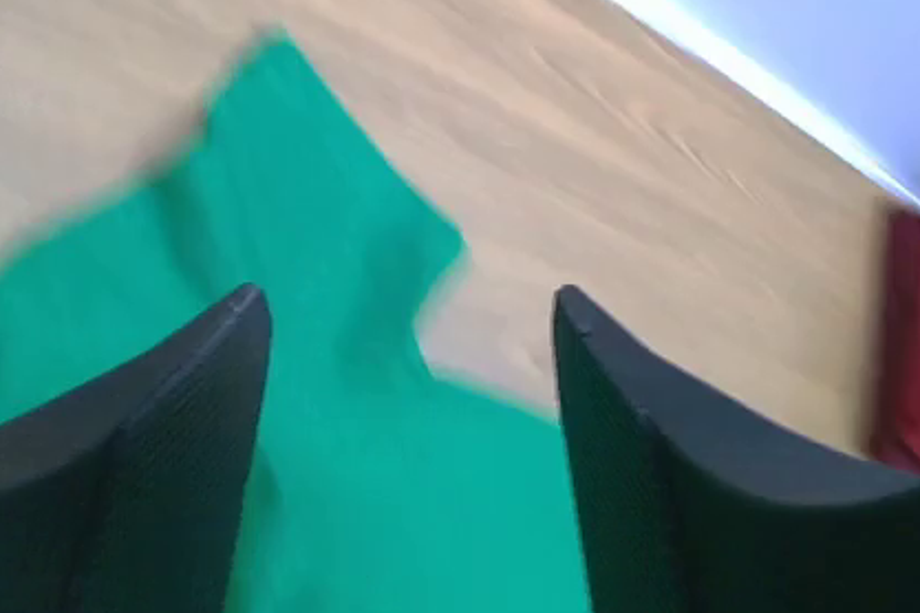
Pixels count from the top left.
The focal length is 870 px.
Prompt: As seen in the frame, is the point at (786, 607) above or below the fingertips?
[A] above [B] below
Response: B

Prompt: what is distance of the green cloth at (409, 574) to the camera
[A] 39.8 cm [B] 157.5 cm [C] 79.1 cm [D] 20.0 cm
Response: A

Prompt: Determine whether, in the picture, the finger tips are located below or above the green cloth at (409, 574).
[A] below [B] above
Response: B

